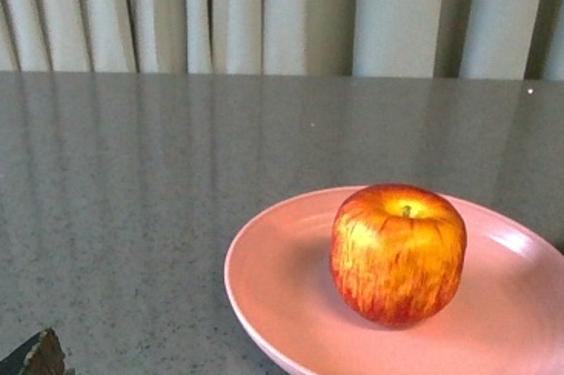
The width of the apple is 2.6 in.
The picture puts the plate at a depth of 13.2 in.
